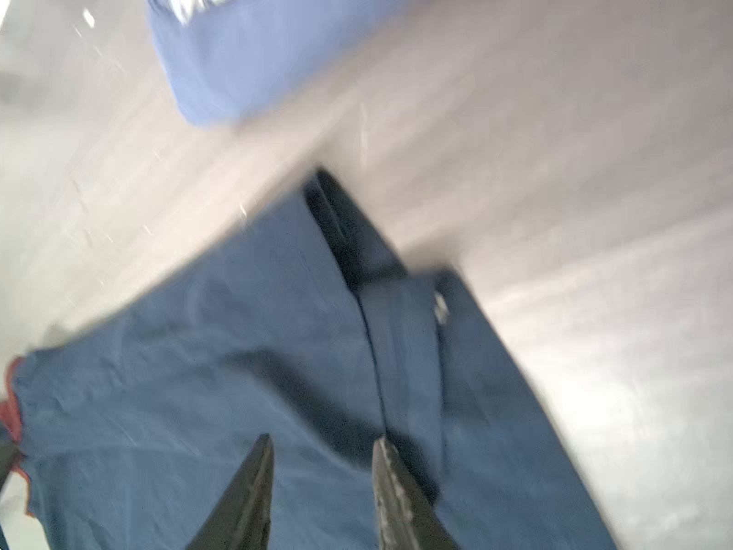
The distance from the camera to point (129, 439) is 9.8 in.
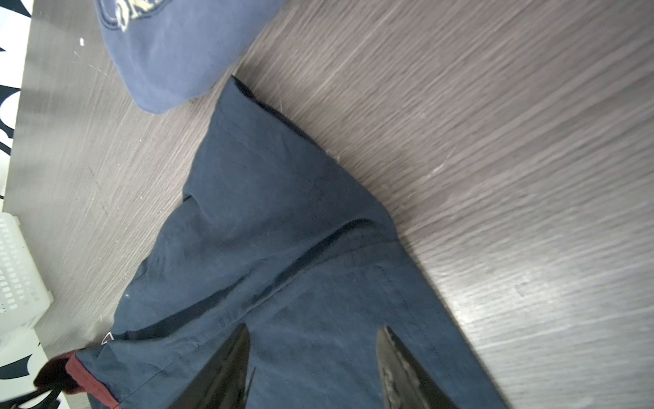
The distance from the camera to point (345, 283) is 5.7 in.
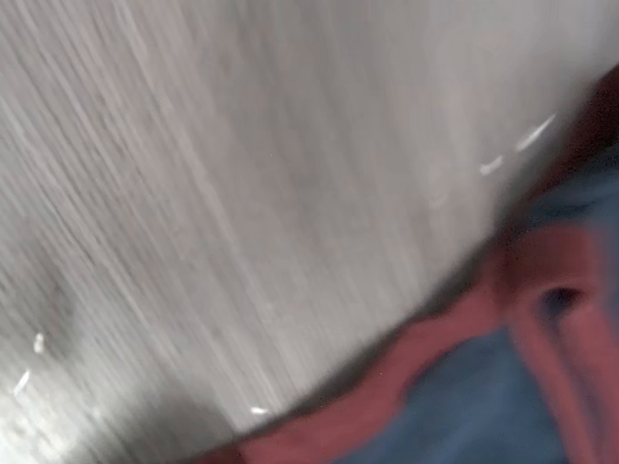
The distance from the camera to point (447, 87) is 5.7 in.
